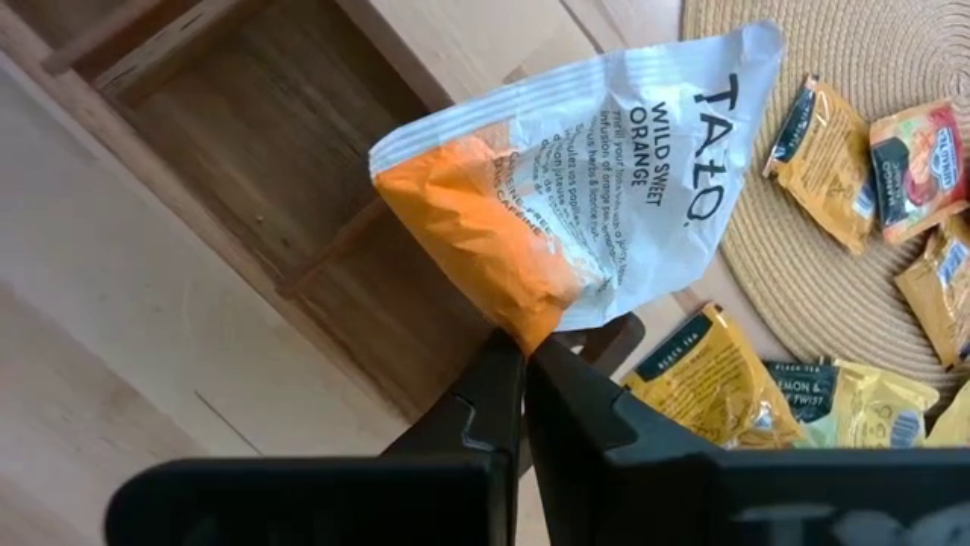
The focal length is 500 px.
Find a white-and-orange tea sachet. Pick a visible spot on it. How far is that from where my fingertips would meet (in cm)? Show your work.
Where the fingertips would meet: pixel (530, 353), depth: about 10.9 cm
White-and-orange tea sachet: pixel (584, 181), depth: about 9.4 cm
Forward = object depth - fingertip depth = 9.4 - 10.9 = -1.5 cm
Right of the fingertips: about 0.9 cm
Down from the fingertips: about -3.5 cm
Total distance = sqrt(forward^2 + right^2 + down^2) = sqrt((-1.5)^2 + 0.9^2 + (-3.5)^2) = 3.9 cm
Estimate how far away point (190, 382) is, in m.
0.172
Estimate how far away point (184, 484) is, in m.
0.033
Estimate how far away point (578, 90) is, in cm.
8.9
